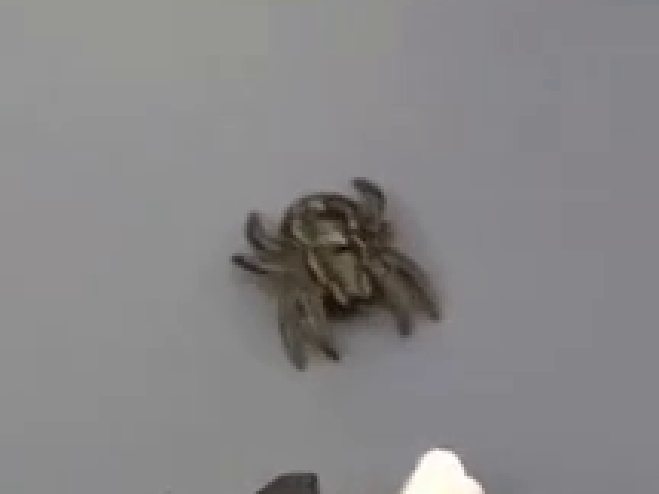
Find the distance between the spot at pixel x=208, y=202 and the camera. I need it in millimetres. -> 161 mm
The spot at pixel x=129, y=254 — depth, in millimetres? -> 157 mm
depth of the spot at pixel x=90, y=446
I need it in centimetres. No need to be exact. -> 14 cm
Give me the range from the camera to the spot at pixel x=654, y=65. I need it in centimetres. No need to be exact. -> 17 cm
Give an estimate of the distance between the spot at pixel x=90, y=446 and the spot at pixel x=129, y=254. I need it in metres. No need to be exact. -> 0.03 m
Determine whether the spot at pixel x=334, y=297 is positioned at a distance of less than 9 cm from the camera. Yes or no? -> No
